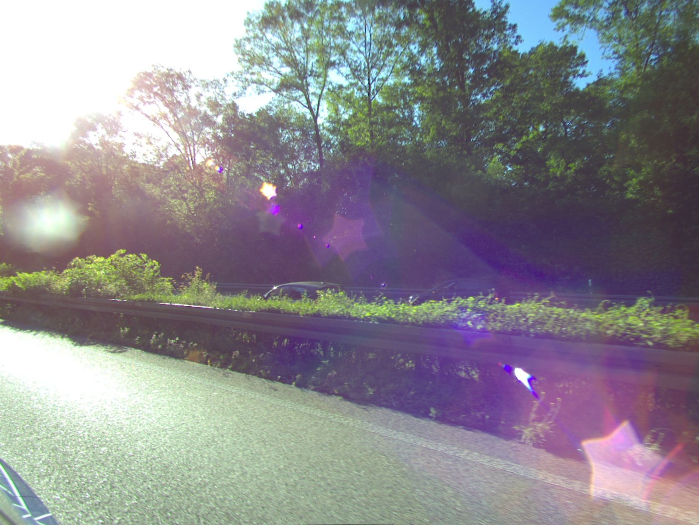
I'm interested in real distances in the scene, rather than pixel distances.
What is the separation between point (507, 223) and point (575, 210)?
3.08 meters

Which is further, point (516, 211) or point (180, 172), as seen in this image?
point (180, 172)

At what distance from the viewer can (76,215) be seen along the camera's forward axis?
2045 inches

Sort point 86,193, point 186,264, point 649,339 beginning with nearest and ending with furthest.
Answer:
point 649,339
point 186,264
point 86,193

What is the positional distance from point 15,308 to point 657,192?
23.2m

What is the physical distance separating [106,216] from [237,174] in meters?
14.8

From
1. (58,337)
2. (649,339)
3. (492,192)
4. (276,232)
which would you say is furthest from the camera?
(276,232)

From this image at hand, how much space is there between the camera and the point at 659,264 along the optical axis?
17.0m

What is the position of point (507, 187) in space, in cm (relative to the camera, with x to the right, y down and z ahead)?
(815, -374, 2230)

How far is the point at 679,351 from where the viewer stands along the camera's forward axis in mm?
3357

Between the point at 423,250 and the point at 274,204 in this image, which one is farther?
the point at 274,204

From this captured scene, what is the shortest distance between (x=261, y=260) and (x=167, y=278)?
20.8 metres

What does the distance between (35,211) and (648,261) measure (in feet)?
206

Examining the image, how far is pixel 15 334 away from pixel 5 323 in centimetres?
287

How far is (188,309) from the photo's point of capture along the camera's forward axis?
7981 mm

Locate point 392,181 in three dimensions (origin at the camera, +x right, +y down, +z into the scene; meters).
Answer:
(2.42, -4.35, 24.18)

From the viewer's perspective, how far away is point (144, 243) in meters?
44.0

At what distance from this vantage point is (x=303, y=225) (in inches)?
1109

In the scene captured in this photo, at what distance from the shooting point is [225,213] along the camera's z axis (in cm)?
3446

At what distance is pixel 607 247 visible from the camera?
60.9 feet

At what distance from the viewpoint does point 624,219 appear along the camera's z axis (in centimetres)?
1791

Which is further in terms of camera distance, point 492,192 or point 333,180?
point 333,180

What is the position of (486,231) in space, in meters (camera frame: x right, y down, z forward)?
(7.00, -1.53, 22.18)
